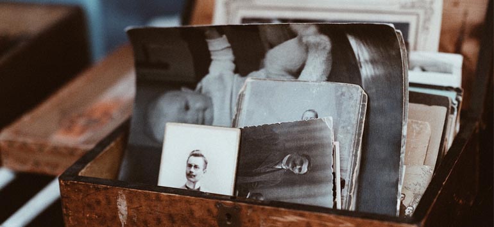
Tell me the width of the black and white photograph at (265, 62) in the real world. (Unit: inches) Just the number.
8.8

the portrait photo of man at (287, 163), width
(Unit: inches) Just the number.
2.9

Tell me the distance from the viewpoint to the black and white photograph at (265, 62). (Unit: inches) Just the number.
24.8

